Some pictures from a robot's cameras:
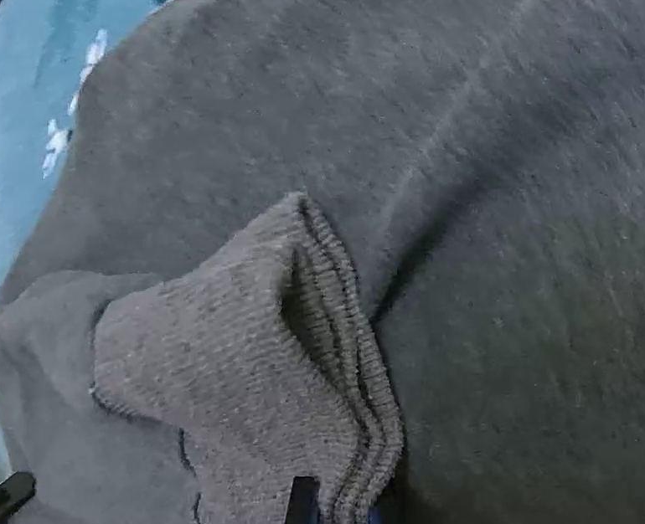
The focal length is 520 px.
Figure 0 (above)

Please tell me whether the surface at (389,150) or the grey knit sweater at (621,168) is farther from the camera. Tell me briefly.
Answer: It's the surface at (389,150).
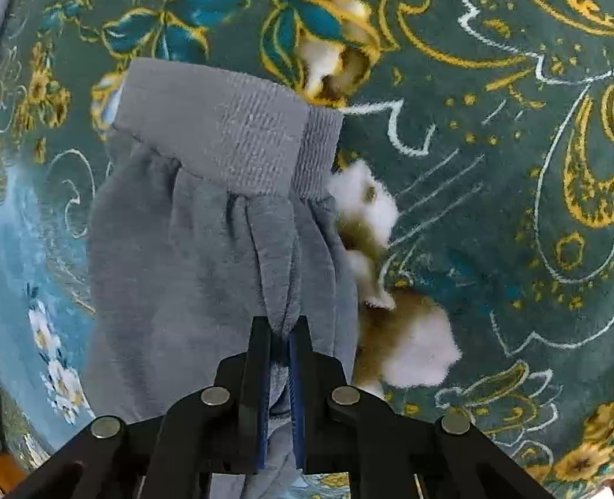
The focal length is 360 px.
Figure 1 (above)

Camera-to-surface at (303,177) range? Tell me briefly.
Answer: I'd estimate 16.5 centimeters.
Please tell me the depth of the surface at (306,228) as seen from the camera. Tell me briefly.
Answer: It's 15.5 centimeters away.
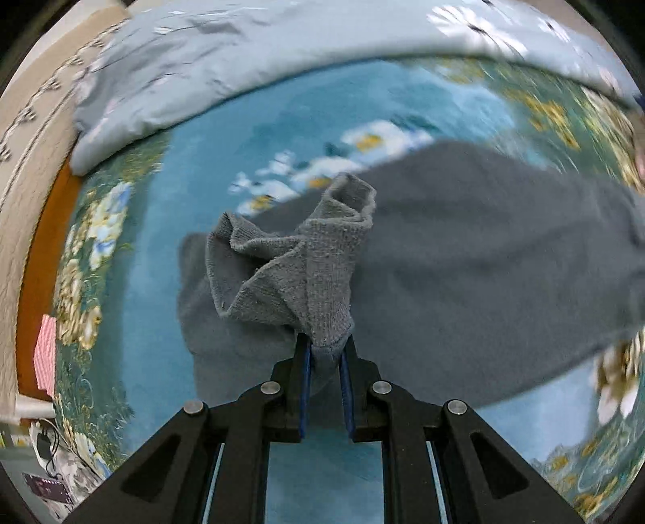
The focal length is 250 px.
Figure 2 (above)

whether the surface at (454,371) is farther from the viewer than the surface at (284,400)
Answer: yes
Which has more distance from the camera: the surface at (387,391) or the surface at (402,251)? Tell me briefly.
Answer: The surface at (402,251) is further.
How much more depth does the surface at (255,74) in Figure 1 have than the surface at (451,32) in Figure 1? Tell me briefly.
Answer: The gap is 4.3 centimeters.
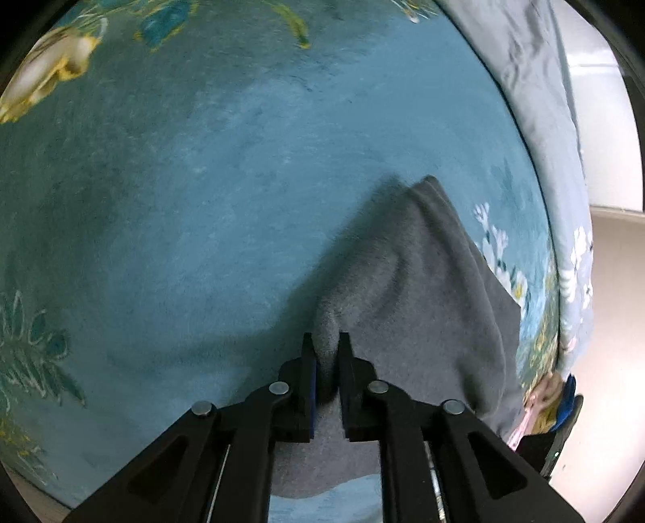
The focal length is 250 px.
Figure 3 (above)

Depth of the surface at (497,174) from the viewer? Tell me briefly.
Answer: The surface at (497,174) sits about 19.5 centimeters away.
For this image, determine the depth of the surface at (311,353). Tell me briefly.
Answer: Around 9.9 centimeters.
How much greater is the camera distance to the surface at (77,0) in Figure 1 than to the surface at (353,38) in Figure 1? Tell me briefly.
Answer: It's 5.8 centimeters deeper.
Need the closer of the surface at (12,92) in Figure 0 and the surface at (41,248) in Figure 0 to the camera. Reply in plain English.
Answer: The surface at (41,248) in Figure 0, by the look of it.
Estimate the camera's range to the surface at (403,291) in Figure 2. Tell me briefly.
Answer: Approximately 16.8 centimeters.
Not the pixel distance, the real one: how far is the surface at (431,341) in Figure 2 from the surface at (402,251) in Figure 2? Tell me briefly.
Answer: That's roughly 6.8 centimeters.
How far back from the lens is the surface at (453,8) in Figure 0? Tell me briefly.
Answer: Maybe 11.6 centimeters.
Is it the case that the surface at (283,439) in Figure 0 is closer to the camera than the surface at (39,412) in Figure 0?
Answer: yes
